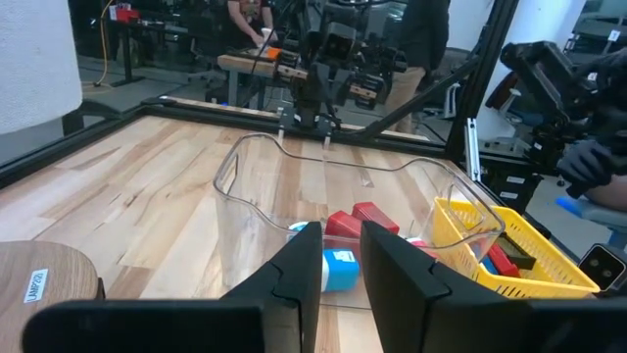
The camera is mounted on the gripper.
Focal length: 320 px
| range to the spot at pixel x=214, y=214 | 41.9 centimeters |
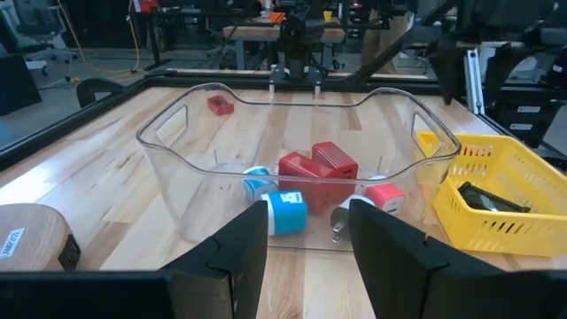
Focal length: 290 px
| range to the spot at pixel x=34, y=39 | 386.8 centimeters |
